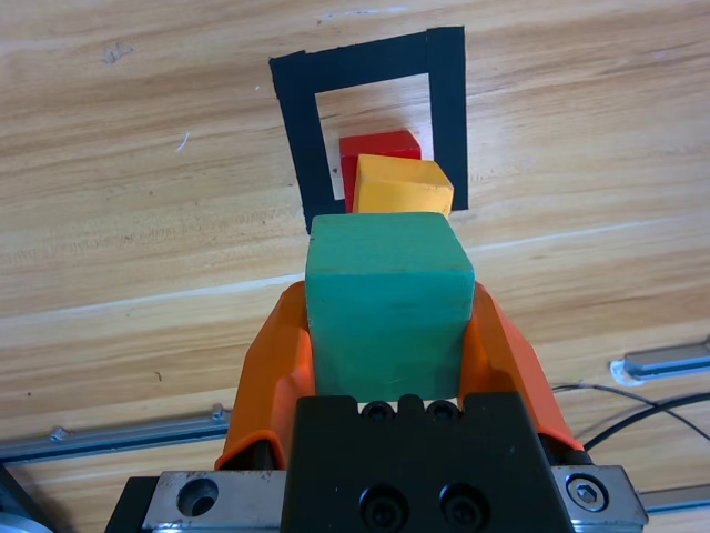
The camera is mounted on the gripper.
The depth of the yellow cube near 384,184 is 180mm.
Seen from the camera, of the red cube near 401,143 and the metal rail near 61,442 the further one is the metal rail.
